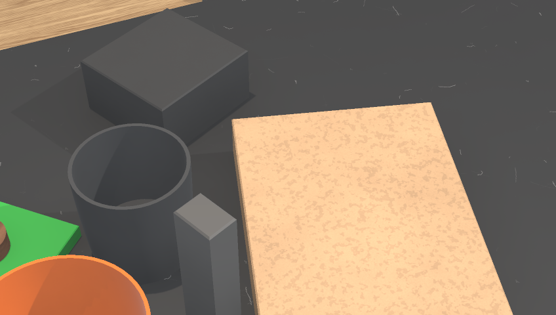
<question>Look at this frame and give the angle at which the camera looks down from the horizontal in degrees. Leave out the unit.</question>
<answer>44</answer>
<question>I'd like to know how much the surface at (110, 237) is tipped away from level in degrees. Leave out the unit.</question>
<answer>87</answer>
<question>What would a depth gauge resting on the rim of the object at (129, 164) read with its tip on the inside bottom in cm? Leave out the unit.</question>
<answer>5.0</answer>
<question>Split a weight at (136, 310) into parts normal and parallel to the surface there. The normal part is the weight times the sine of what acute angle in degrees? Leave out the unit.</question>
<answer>4</answer>
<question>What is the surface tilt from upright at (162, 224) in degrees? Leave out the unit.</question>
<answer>2</answer>
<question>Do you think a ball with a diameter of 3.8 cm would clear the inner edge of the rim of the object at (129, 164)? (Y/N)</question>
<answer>Y</answer>
